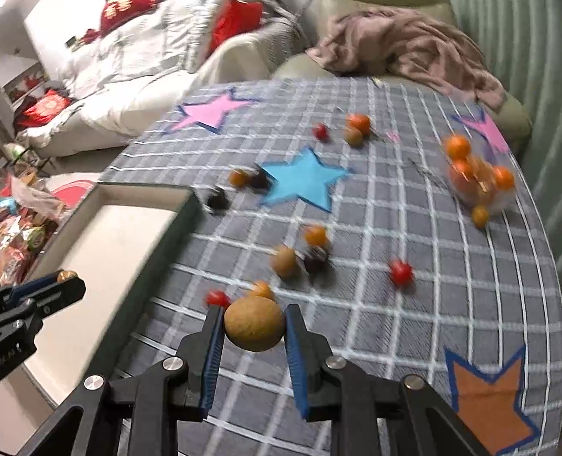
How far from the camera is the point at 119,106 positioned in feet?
3.92

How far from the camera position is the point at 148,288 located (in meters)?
0.24

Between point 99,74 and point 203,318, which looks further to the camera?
point 99,74

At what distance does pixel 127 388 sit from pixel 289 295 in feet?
0.60

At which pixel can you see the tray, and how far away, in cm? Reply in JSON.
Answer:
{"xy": [117, 250], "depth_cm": 29.1}

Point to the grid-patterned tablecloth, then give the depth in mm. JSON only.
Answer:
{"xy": [410, 328], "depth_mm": 196}

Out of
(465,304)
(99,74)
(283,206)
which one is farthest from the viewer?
(99,74)

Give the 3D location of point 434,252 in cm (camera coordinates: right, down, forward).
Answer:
(15.8, 2.2, 24.1)

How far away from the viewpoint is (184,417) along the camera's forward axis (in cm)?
5.6

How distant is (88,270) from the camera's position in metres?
0.28

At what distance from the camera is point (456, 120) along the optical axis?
1.348 feet

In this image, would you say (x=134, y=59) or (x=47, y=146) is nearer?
(x=134, y=59)

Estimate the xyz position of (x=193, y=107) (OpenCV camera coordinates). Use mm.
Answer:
(-201, -294, 566)

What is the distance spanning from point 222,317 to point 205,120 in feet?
1.60

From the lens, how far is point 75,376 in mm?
183

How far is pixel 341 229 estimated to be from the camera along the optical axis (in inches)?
10.75

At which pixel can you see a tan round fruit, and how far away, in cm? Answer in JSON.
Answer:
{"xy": [255, 324], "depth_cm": 10.2}

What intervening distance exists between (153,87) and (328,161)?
47.98 inches

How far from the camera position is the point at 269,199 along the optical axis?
1.037ft

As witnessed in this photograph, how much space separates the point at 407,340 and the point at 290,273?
0.12 metres
